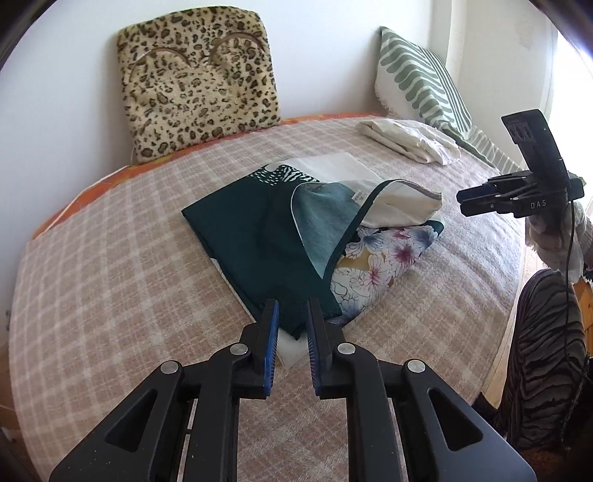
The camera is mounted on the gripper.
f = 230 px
<question>How much further from the lens than the folded garment @ x=303, y=237 is the leopard-print cushion @ x=196, y=81?</question>
<answer>17 centimeters.</answer>
<question>Compute the norm of the vector from the folded garment @ x=303, y=237 to the spot at pixel x=429, y=106.</question>
<answer>83 centimeters.</answer>
<question>How far is the spot at pixel x=429, y=106 beyond the spot at pixel x=159, y=89 as seen from the camera?</question>
<answer>28 centimeters.</answer>
<question>Distance from the spot at pixel x=399, y=159 to the green-striped pillow @ x=419, y=78?</question>
<answer>56 centimeters.</answer>
<question>does the green-striped pillow @ x=419, y=78 exceed 110 centimeters in distance from the camera
Return a boolean.</question>
<answer>False</answer>
<question>What's the front-to-back distance from the spot at pixel x=306, y=274 to the spot at pixel x=399, y=159, relative to the camera?</question>
<answer>22 centimeters.</answer>
<question>Depth to the checked blanket @ x=112, y=296, please.</question>
<answer>18 centimeters.</answer>
